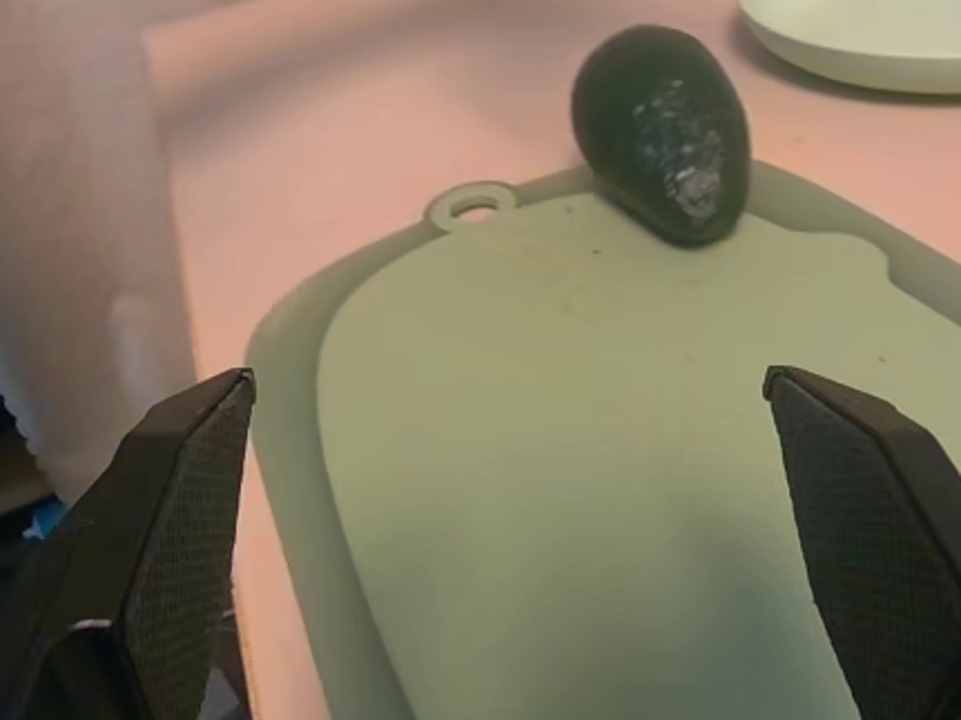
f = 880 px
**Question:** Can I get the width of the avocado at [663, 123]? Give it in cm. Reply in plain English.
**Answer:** From the image, the width of the avocado at [663, 123] is estimated at 5.7 cm.

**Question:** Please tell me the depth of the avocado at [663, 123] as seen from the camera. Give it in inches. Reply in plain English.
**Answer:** Seen from the camera, the avocado at [663, 123] lies at a depth of 12.0 in.

